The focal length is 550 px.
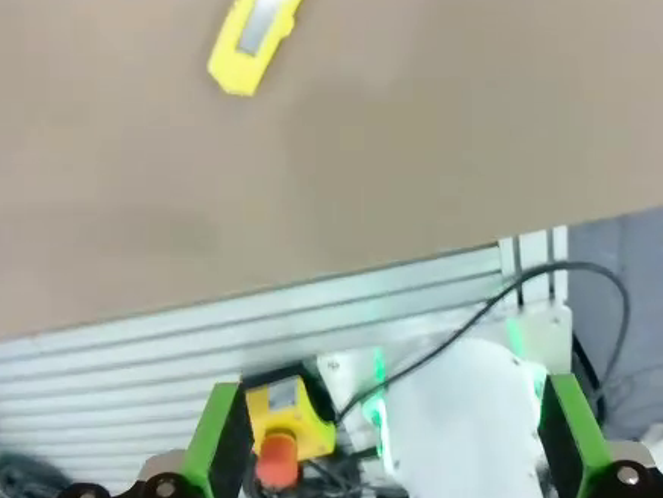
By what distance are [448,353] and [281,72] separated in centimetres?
34.0

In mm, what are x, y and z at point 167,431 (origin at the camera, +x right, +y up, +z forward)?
(-195, -213, 602)

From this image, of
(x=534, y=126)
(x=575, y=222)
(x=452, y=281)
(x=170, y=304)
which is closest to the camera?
(x=534, y=126)

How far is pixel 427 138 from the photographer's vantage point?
244 millimetres

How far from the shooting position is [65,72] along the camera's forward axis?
0.224 m

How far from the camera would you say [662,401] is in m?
1.906

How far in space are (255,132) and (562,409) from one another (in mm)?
179

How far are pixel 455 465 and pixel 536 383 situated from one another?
0.143 metres

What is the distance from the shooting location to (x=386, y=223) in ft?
0.888

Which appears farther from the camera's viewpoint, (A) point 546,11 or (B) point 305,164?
(B) point 305,164

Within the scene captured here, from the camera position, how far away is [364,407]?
0.526 metres

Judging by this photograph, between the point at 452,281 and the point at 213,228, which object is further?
the point at 452,281

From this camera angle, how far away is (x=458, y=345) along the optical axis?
490mm

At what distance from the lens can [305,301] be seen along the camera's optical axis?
0.482m

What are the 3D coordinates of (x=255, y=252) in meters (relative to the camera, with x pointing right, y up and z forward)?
(-0.039, -0.002, 0.282)

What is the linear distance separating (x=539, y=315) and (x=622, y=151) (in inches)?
10.35

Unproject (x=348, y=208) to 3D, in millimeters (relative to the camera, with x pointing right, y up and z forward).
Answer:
(8, 20, 266)

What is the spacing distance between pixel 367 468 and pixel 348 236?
0.423 metres

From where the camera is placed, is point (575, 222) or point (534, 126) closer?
point (534, 126)

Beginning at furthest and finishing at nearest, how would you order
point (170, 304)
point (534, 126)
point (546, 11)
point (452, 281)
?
1. point (452, 281)
2. point (170, 304)
3. point (534, 126)
4. point (546, 11)

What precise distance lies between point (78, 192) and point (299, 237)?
0.118m

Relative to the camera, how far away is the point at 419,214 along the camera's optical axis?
0.267m

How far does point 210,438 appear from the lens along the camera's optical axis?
0.119 metres
